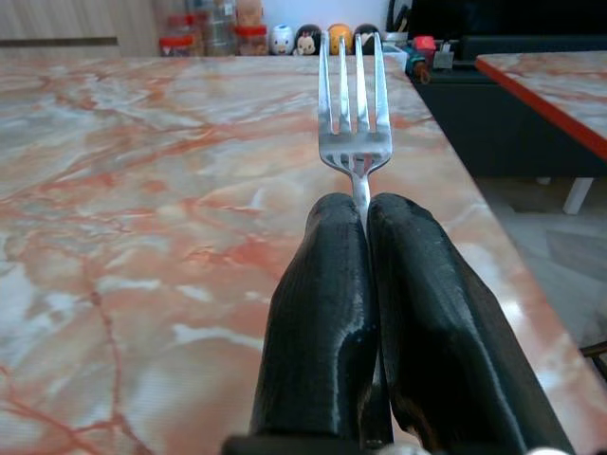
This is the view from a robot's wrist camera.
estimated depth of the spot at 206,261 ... 24.7 cm
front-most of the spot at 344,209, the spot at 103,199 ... the spot at 344,209
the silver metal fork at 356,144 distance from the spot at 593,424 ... 14.9 cm
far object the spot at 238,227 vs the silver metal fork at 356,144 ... the spot at 238,227
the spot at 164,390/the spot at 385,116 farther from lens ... the spot at 164,390
